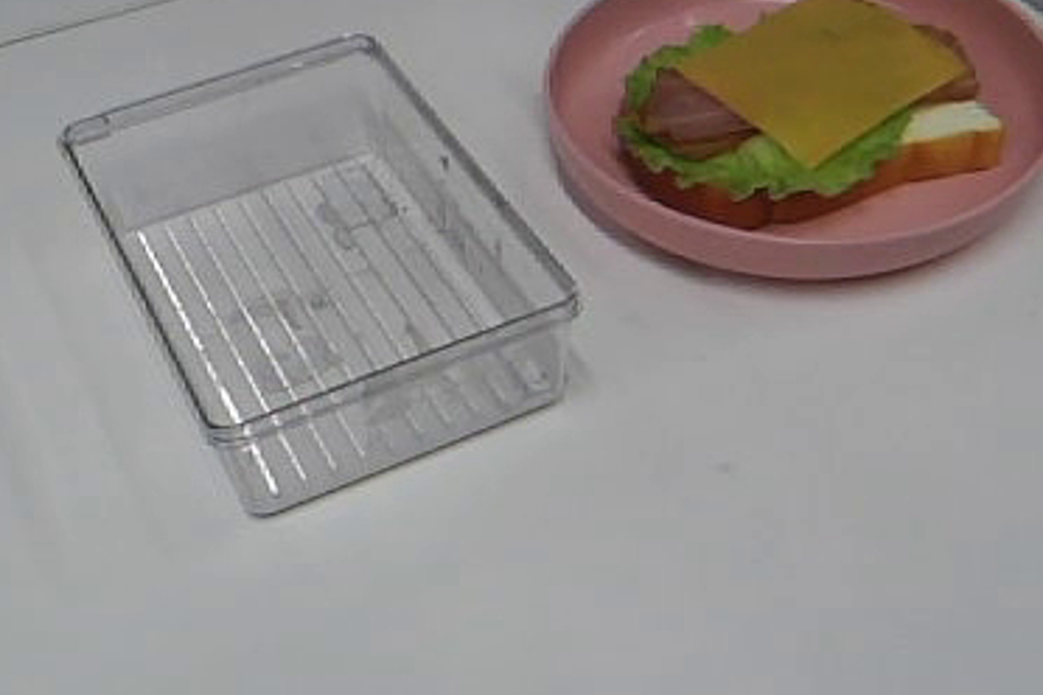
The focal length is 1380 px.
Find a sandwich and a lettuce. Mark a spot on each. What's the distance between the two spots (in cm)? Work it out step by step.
Sandwich: at (794, 116), depth ≈ 53.9 cm
Lettuce: at (750, 169), depth ≈ 53.3 cm
Offset across the image ≈ 2.8 cm
Depth offset = 53.9 − 53.3 = 0.6 cm
Straight-line distance = √(offset across the image² + depth offset²) = √(2.8² + 0.6²) = 2.9 cm
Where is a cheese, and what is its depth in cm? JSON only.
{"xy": [825, 65], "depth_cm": 55.8}
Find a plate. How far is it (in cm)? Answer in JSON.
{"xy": [901, 228], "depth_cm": 53.9}
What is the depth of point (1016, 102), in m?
0.568
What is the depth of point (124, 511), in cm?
47.3
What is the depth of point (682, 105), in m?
0.552
